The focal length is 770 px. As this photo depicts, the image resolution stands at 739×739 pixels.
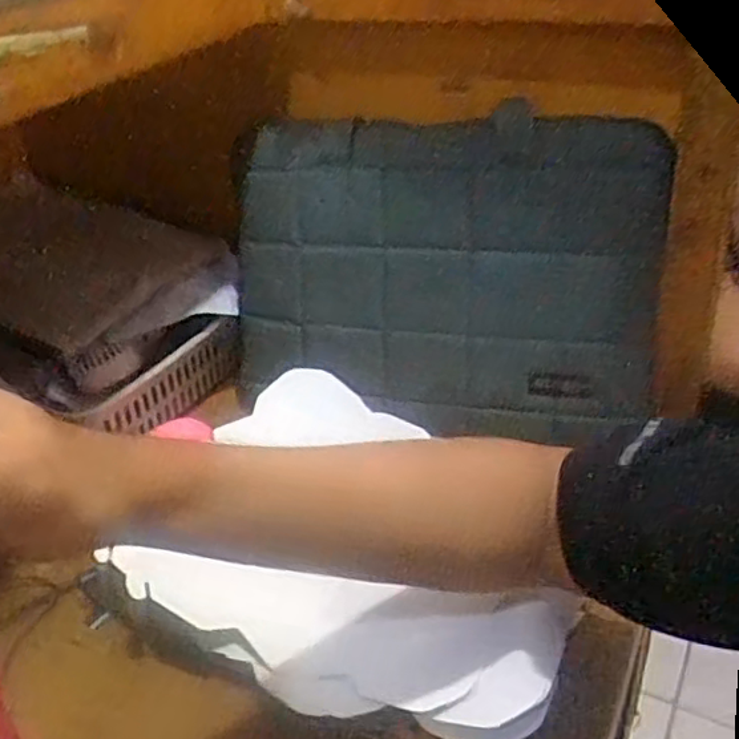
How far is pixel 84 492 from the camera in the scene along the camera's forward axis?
0.810ft

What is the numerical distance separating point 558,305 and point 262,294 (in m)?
0.268

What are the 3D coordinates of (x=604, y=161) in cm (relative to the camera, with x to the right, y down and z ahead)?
(17.2, -15.2, 56.1)

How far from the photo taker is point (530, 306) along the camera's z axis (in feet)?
2.026

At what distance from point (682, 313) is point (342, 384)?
285 mm

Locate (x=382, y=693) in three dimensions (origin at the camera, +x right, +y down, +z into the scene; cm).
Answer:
(0.8, 19.3, 45.7)

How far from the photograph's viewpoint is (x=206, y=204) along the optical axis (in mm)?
662

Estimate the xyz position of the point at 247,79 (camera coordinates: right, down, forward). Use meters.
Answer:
(-0.096, -0.230, 0.607)

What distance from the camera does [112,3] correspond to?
19.26 inches

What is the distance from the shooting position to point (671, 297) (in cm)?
56.3

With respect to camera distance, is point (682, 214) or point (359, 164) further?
point (359, 164)

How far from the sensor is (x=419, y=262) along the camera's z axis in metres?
0.646

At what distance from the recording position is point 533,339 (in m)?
0.625

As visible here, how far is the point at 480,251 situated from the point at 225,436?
0.856 feet

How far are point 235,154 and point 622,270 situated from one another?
327mm

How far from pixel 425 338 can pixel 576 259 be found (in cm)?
14.0

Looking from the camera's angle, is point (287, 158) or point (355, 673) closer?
point (355, 673)

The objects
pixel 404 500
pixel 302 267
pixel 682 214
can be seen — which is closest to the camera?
pixel 404 500

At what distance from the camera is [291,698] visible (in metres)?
0.471

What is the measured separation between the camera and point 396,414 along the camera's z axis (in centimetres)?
68.0

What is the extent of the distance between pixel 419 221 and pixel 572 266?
0.425 ft

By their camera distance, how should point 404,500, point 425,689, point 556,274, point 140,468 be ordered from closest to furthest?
point 140,468 → point 404,500 → point 425,689 → point 556,274

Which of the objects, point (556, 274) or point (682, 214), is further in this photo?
point (556, 274)
